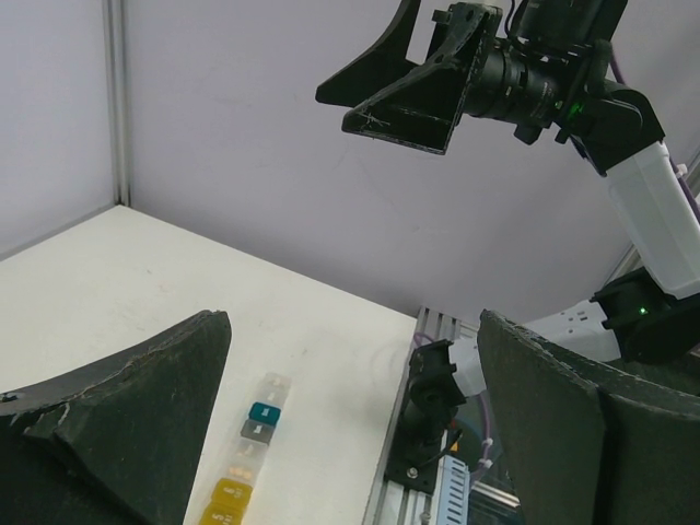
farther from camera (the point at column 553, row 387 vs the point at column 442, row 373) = point at column 442, row 373
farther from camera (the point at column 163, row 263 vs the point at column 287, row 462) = point at column 163, row 263
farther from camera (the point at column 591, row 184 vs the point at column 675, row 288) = point at column 591, row 184
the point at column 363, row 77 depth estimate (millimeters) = 383
